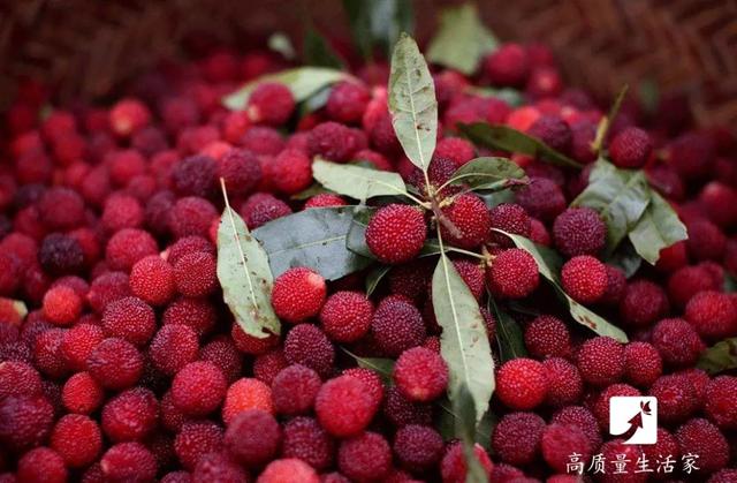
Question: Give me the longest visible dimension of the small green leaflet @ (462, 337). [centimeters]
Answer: 6.0 centimeters

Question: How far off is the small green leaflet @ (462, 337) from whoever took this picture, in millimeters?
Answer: 408 millimeters

